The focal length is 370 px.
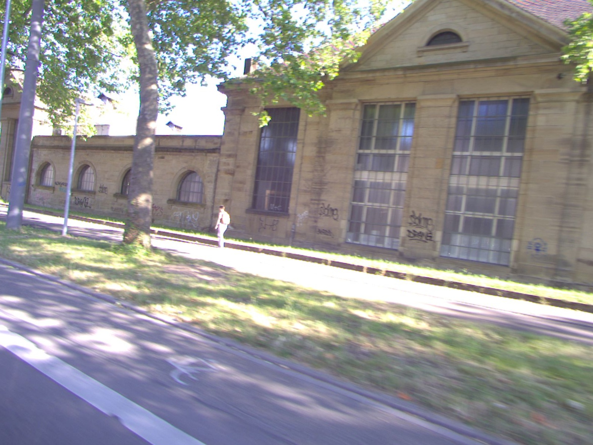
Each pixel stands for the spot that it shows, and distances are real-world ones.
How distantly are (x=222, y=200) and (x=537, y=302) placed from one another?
1506cm

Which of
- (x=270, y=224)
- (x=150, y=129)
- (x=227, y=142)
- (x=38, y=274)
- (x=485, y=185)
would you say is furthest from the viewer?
(x=227, y=142)

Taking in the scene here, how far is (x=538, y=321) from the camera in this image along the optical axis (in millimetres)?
8044

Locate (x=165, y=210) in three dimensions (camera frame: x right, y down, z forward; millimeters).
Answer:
(-8062, -722, 22415)

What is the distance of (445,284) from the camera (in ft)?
37.2

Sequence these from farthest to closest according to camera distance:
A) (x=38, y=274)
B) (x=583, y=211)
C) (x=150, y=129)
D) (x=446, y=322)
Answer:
(x=583, y=211)
(x=150, y=129)
(x=38, y=274)
(x=446, y=322)

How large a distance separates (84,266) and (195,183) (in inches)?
558

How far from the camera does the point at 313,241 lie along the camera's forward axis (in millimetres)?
17373

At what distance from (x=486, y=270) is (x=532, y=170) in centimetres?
383

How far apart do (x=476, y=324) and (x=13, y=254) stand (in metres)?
10.3

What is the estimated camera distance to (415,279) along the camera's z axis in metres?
11.8

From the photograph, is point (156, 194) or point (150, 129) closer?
point (150, 129)

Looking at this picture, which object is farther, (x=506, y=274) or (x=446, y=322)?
(x=506, y=274)

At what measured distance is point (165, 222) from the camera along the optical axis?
22.3 metres

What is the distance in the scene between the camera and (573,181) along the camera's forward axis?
12.8 metres

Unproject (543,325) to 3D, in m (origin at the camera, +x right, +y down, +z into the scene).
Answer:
(5.26, 2.11, 7.73)

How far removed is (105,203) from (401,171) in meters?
20.0

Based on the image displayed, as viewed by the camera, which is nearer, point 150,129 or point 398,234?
point 150,129

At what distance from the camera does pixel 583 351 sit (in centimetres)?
577

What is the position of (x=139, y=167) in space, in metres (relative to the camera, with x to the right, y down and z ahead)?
(-4.21, -1.42, 9.86)

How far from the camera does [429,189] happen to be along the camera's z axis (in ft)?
48.7

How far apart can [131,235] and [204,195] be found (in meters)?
11.5

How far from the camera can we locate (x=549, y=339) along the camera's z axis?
248 inches
